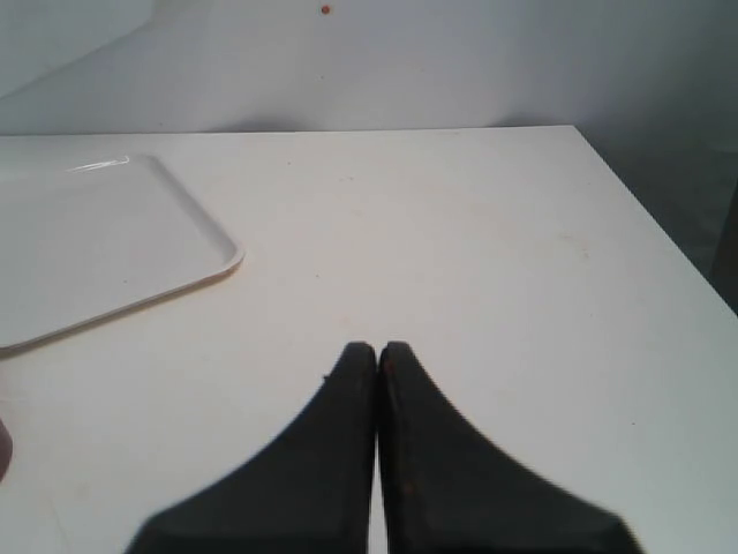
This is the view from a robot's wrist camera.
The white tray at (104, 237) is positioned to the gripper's left.
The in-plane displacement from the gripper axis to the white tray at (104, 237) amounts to 22.3 cm to the left and 8.4 cm down.
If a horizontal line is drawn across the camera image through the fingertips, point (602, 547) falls below it.
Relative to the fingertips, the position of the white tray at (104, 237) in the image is higher.
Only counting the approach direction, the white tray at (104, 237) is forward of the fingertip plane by 36.6 cm.
